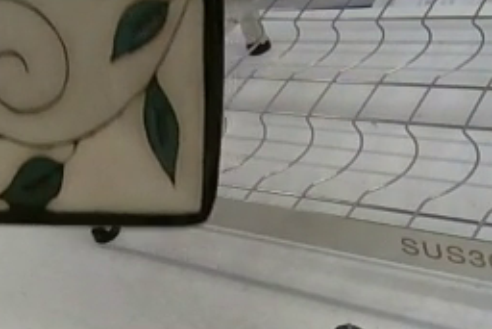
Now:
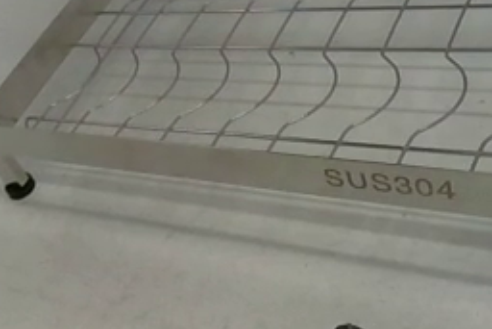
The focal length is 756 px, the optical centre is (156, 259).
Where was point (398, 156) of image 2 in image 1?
[474, 231]
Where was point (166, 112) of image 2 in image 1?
[249, 171]
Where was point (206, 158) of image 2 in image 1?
[288, 219]
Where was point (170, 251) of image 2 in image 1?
[245, 303]
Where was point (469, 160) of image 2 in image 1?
out of view
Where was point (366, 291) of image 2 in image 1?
out of view
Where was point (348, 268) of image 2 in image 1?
out of view
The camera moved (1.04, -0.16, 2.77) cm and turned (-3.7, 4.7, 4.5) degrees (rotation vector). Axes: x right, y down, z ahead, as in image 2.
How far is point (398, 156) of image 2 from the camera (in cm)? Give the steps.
Same point in image 1: (474, 231)
Lens distortion: small
Corrected for the turn = (474, 231) rotated by (3.7, -4.7, -4.5) degrees = (400, 162)
Shift in y = 162 - 156 = 6 px, too small to triangulate
Estimated depth ~ 45.6 cm
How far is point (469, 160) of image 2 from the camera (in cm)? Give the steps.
Same point in image 1: out of view, so can't triangulate
Estimated depth ~ 43.5 cm
